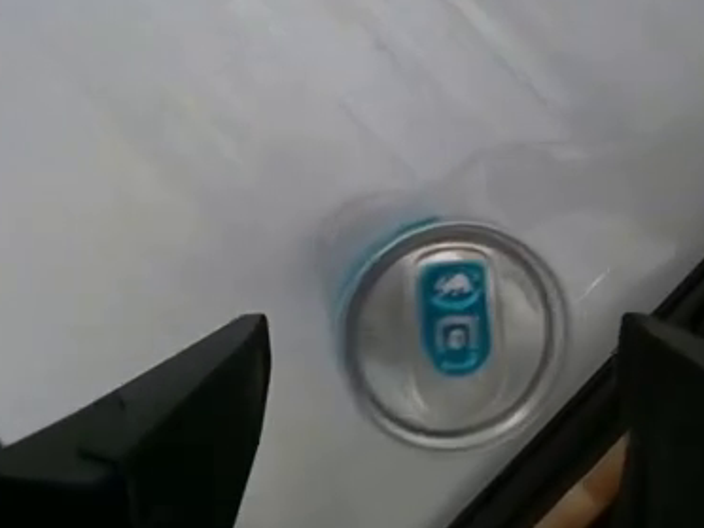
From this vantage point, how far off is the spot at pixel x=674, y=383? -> Roughly 8.9 cm.
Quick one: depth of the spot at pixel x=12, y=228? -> Roughly 26.3 cm.
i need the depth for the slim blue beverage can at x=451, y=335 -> Roughly 13.9 cm.
